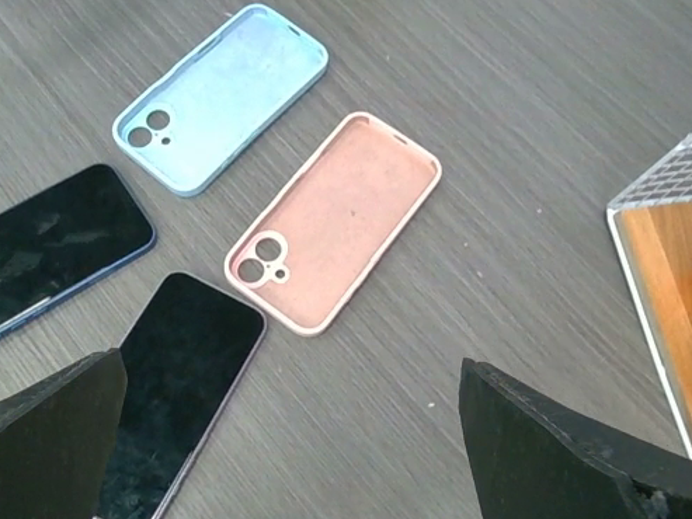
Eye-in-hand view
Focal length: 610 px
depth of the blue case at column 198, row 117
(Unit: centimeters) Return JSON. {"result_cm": 41.3}
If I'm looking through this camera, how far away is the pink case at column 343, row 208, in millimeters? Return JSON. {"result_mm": 395}
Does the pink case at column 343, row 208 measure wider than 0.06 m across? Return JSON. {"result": true}
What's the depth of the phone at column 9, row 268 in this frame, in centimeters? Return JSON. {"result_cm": 37.0}
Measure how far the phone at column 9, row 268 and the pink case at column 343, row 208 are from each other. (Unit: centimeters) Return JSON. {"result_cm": 21.2}
